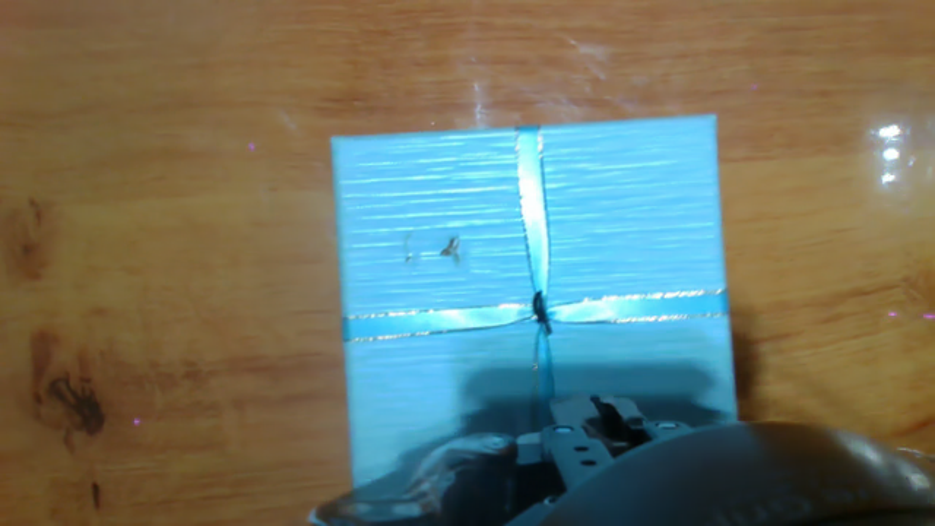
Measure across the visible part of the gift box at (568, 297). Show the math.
True size: about 14.7 cm
Opposite edges: (343, 312), (726, 288)
Size in pixels = sqrt((726 - 343)^2 + (312 - 288)^2) = 384 px
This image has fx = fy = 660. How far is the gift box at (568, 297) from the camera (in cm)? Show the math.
Distance = focal length * true size / size in pixels = 660 * 14.7 / 384 = 25.3 cm
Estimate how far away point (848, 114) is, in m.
0.330
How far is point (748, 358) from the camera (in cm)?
32.9
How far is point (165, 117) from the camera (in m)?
0.338
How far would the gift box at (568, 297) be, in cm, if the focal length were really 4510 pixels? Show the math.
Distance = focal length * true size / size in pixels = 4510 * 14.7 / 384 = 172.6 cm
